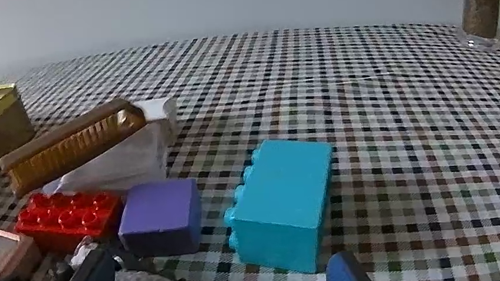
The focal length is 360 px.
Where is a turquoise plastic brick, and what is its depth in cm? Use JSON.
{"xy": [275, 218], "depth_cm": 14.8}
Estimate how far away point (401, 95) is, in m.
0.277
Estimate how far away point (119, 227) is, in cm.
18.8
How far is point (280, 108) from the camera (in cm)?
28.2
